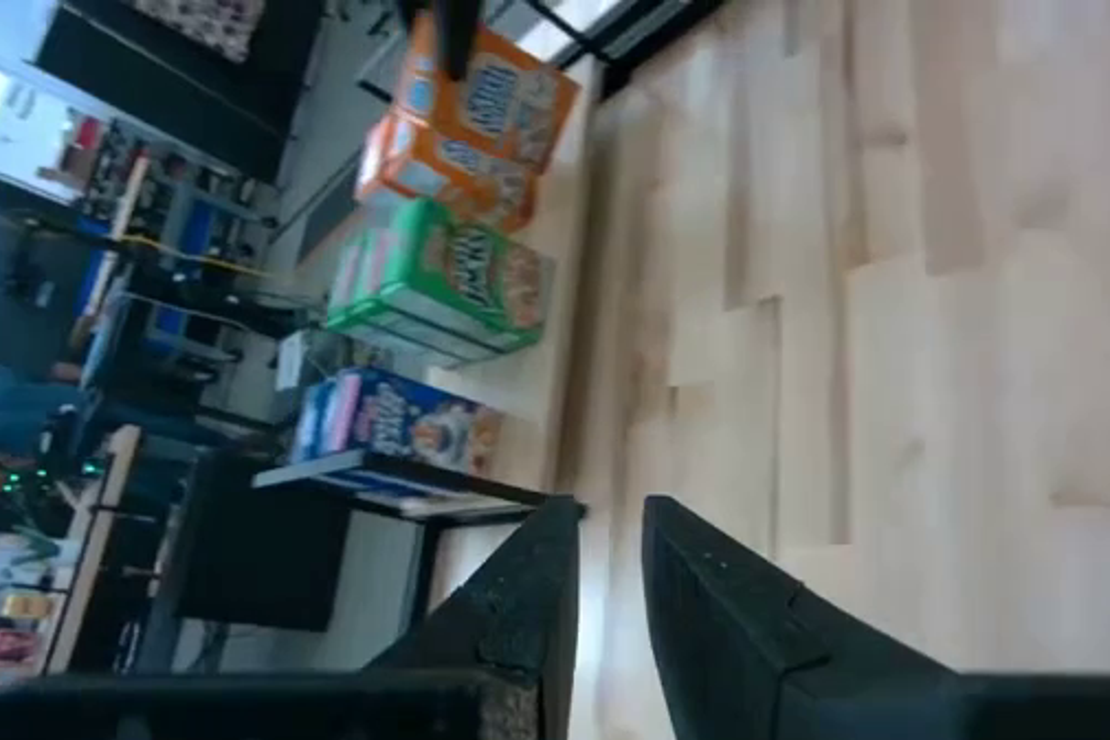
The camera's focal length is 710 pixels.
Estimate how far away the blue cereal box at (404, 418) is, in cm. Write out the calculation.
True size ≈ 12.8 cm
Endpoints: (329, 408), (497, 431)
Apparent size = sqrt((497 - 329)^2 + (431 - 408)^2) = 170 px
Depth = focal length * true size / apparent size = 710 * 12.8 / 170 = 53.5 cm
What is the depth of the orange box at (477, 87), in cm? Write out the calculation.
True size ≈ 12.4 cm
Endpoints: (405, 59), (562, 121)
Apparent size = sqrt((562 - 405)^2 + (121 - 59)^2) = 169 px
Depth = focal length * true size / apparent size = 710 * 12.4 / 169 = 52.1 cm
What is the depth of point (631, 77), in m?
0.641
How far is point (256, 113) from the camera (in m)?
5.167
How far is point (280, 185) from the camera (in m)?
5.184
